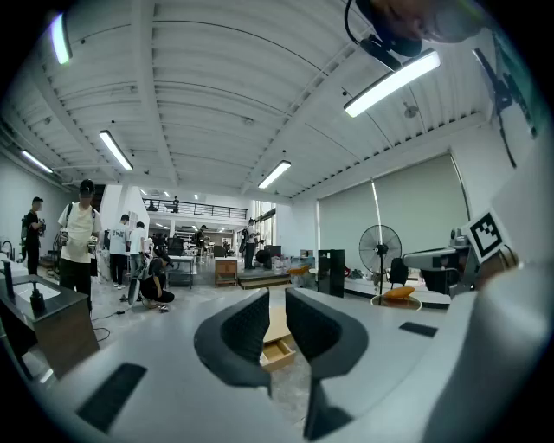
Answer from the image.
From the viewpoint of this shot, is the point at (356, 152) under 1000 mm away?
no
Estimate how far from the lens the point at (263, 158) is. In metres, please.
2.445 m, roughly.
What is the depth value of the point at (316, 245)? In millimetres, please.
Around 3784 mm.
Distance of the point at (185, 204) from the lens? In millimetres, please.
The camera is 5494 mm from the point at (185, 204).
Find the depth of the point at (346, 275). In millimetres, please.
I'd estimate 2781 mm.
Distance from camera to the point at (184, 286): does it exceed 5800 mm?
no
